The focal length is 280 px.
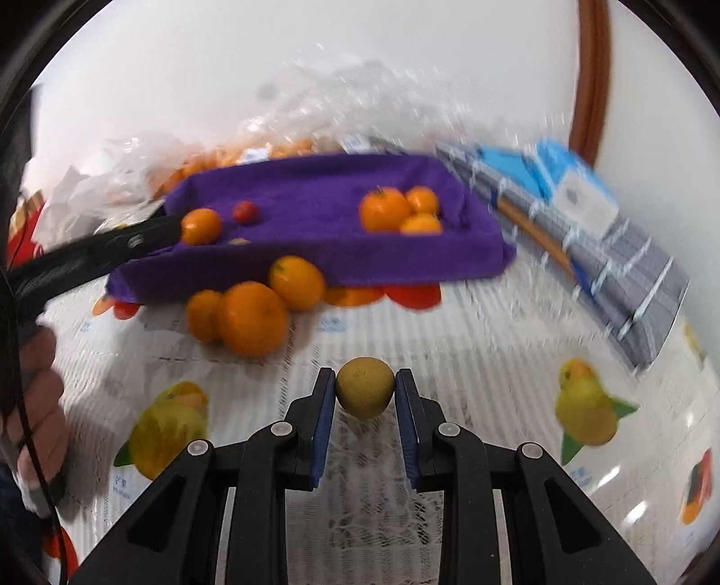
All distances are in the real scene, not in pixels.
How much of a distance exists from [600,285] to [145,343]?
0.344m

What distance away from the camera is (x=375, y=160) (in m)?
0.312

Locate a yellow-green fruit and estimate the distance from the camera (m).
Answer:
(363,393), 0.108 m

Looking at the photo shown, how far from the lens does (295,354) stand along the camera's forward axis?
154 mm

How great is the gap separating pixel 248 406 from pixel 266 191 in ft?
0.874

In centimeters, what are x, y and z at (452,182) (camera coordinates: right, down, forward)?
(8.7, -12.3, 24.6)

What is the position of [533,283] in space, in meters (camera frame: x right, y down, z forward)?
(0.137, -0.019, 0.197)

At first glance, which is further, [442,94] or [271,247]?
[442,94]

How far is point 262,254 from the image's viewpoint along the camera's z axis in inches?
6.59

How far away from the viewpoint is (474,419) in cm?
12.6

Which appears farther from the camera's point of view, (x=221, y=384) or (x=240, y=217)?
(x=240, y=217)

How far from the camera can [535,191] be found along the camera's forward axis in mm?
263

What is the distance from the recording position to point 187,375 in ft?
0.461

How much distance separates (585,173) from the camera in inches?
8.18

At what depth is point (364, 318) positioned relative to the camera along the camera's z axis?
174 mm

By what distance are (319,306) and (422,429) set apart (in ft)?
0.390

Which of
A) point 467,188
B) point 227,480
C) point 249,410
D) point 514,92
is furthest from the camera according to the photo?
point 514,92

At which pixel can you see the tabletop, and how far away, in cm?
[473,351], 15.5 cm

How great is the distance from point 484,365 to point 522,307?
6.4 centimetres
